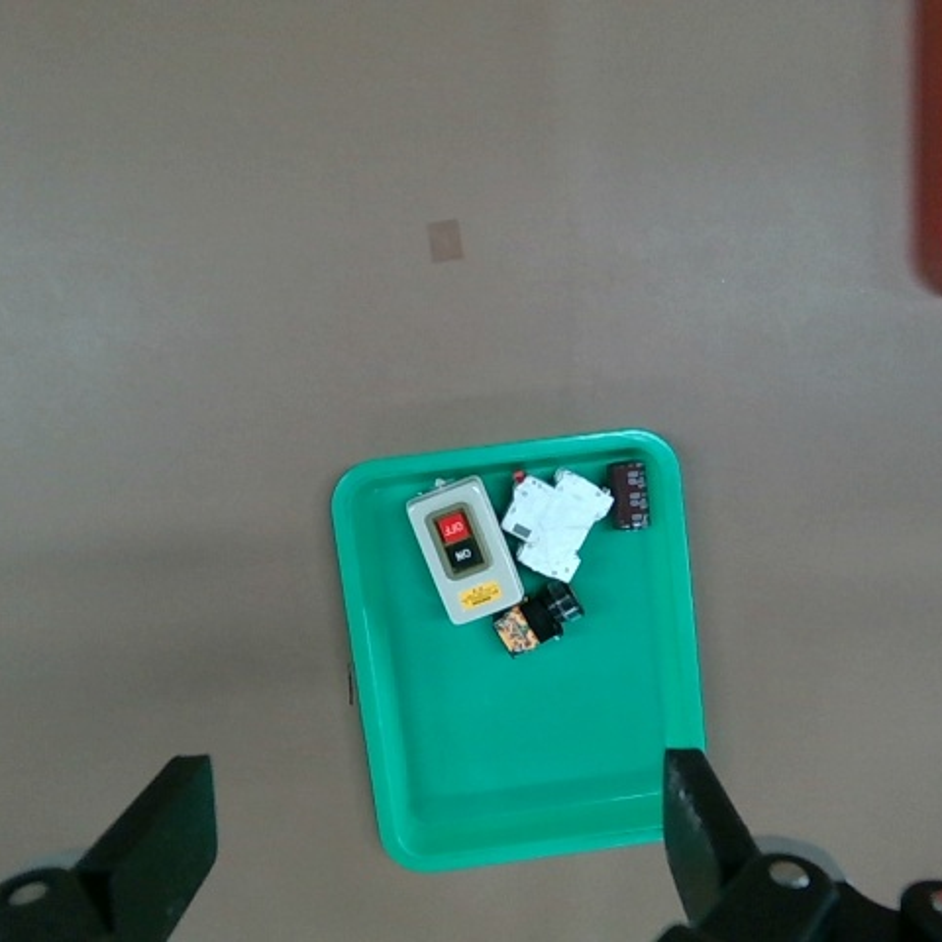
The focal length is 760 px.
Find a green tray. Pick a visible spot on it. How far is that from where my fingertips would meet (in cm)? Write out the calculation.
Where the fingertips would meet: pixel (443, 767), depth ≈ 16.4 cm
Green tray: pixel (505, 760), depth ≈ 62.4 cm
Ahead = object depth - fingertip depth = 62.4 - 16.4 = 46.0 cm
Right of the fingertips ≈ 2.2 cm
Down from the fingertips ≈ 16.9 cm
Distance = √(ahead² + right² + down²) = √(46.0² + 2.2² + 16.9²) = 49.1 cm
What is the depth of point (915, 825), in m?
0.643
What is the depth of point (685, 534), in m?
0.580
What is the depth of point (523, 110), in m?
0.564
